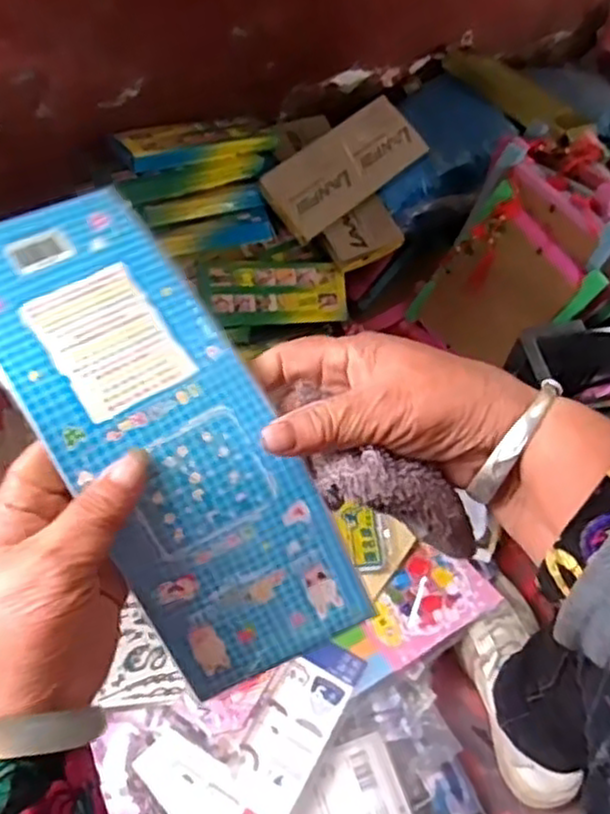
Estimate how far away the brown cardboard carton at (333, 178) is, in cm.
87.6
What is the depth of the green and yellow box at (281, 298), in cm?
84.7
